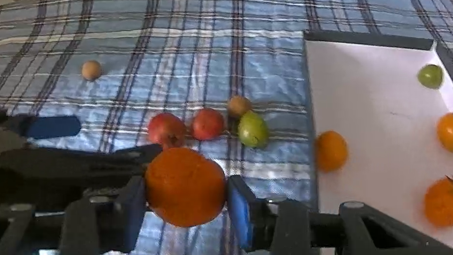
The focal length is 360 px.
The physical width of the green fruit at pixel (251, 127) comes out to 0.027m.
The depth of the orange fruit at pixel (445, 197) is 0.207m.
The camera sees the green fruit at pixel (251, 127) at a depth of 0.311m.
